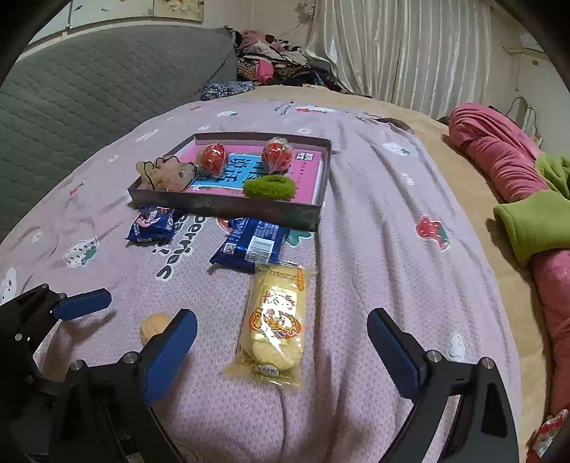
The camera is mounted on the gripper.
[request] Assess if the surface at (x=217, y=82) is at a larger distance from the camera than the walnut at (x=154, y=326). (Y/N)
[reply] Y
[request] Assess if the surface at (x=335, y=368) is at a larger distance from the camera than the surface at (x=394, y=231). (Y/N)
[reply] N
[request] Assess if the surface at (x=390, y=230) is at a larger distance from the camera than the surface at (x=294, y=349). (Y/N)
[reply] Y
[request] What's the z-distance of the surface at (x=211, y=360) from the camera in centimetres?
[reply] Close to 14.3 cm.
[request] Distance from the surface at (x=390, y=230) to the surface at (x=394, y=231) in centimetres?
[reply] It comes to 0.6 cm.
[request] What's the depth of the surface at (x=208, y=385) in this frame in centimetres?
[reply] That's 13.0 cm.
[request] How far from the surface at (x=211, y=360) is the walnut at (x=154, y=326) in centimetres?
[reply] Looks like 5.2 cm.
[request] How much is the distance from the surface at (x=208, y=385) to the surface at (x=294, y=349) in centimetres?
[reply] Best guess: 6.9 cm.
